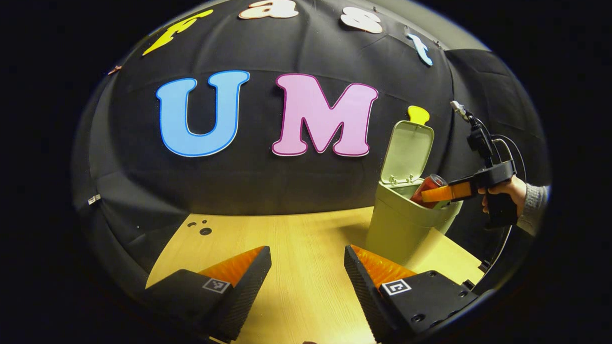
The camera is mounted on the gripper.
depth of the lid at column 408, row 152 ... 390 mm
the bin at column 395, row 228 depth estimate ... 313 mm
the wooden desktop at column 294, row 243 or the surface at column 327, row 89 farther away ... the wooden desktop at column 294, row 243
